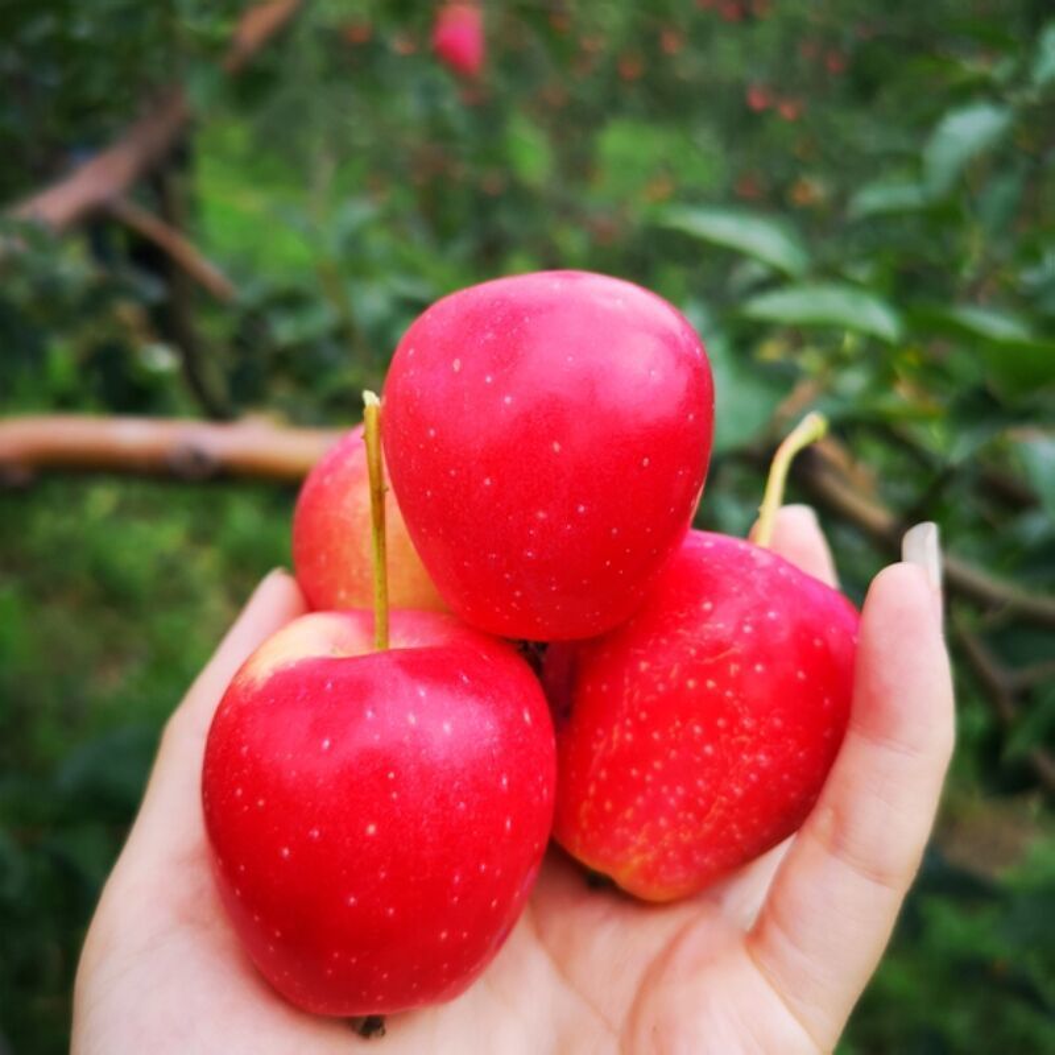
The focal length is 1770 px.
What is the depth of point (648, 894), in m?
0.238
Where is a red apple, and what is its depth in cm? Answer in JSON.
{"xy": [376, 806], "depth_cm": 20.6}
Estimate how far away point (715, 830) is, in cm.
23.0
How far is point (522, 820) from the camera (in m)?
0.215
